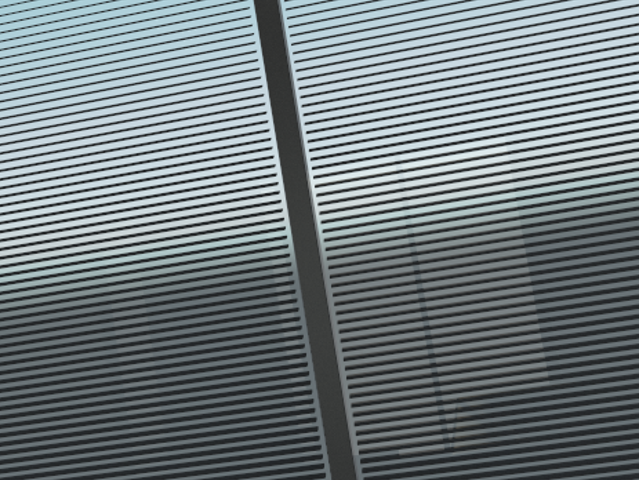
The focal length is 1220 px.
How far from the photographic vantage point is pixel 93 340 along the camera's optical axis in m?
2.54

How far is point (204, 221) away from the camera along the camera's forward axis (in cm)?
254

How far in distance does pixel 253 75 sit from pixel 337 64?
0.18 meters

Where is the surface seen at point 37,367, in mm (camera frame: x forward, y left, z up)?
(2548, 591, -269)

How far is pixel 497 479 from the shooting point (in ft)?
7.98

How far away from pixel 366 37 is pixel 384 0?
3.3 inches

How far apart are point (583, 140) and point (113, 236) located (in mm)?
972

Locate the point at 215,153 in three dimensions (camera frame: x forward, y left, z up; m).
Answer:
(2.54, 0.22, 0.18)

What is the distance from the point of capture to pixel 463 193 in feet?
8.04

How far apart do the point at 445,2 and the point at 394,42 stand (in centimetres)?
13

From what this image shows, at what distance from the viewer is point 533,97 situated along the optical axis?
7.99ft

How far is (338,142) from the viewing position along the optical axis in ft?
8.14

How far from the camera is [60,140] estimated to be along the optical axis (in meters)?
2.58

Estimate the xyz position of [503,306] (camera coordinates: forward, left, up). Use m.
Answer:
(2.43, -0.36, -0.13)

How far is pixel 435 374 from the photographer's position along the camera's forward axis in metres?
2.45

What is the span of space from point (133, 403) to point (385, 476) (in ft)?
1.77

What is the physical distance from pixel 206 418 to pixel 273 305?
0.91 ft

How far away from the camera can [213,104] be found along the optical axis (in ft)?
8.24
